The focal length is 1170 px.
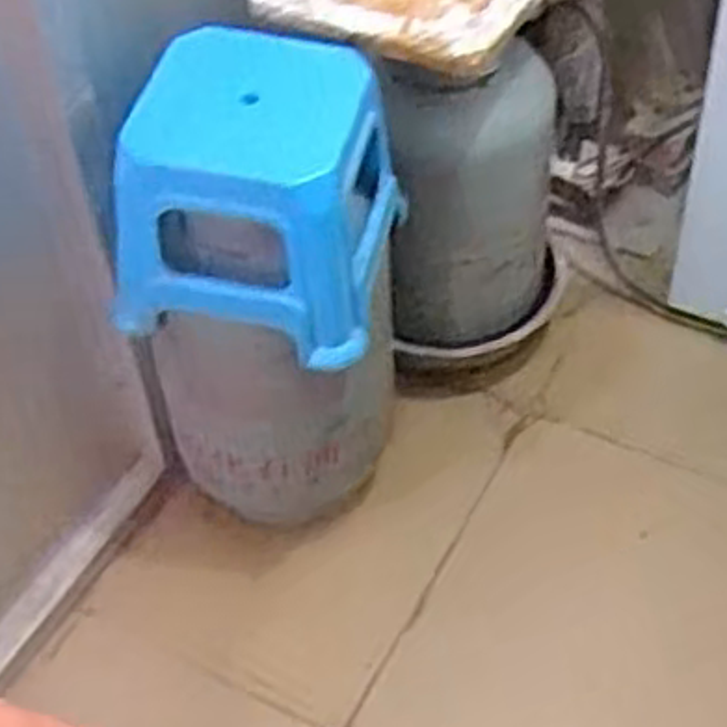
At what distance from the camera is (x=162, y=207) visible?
49.97 inches

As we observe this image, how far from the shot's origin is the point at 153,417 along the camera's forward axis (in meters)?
1.567

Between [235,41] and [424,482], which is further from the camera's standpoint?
[424,482]

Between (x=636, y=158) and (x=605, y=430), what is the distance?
650 millimetres

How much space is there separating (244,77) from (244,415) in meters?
0.457

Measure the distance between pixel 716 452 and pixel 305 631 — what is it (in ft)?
2.301

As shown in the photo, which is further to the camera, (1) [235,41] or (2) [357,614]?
(2) [357,614]

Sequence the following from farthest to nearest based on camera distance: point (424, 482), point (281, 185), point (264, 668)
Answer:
point (424, 482), point (264, 668), point (281, 185)

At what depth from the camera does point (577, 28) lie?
1983 millimetres

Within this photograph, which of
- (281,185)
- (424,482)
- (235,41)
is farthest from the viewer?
(424,482)

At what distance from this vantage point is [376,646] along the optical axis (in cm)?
169.1

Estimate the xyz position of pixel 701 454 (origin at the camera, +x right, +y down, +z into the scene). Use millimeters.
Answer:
(542, 146, 1855)

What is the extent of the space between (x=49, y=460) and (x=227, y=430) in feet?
0.769

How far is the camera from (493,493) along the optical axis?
184.3cm

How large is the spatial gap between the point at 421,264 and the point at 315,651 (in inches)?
22.58

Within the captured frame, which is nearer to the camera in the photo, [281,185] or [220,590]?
[281,185]

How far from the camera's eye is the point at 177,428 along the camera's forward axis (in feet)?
5.143

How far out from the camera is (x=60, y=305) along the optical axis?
142.5 cm

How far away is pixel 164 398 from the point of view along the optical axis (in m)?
1.550

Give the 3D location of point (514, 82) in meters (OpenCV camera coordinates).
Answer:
(0.210, -0.393, 1.607)

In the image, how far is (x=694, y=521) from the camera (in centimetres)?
179.2

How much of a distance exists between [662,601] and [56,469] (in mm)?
875

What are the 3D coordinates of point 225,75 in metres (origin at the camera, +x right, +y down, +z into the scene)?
(-0.161, -0.338, 1.374)
